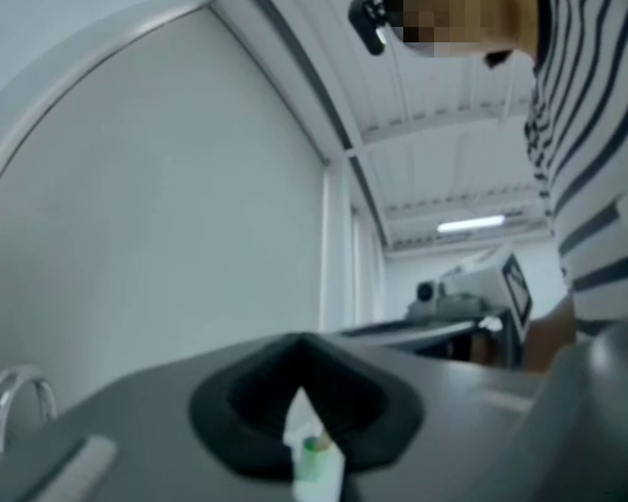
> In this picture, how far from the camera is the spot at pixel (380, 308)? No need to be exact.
325 cm
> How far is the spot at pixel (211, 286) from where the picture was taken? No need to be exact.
58 cm
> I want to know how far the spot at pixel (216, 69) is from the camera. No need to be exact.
61 cm
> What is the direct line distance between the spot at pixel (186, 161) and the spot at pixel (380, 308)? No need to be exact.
341 cm
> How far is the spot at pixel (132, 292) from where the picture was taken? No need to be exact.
35 cm
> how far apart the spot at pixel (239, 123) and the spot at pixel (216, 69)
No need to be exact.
29 cm
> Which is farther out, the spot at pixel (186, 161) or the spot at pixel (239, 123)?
the spot at pixel (239, 123)
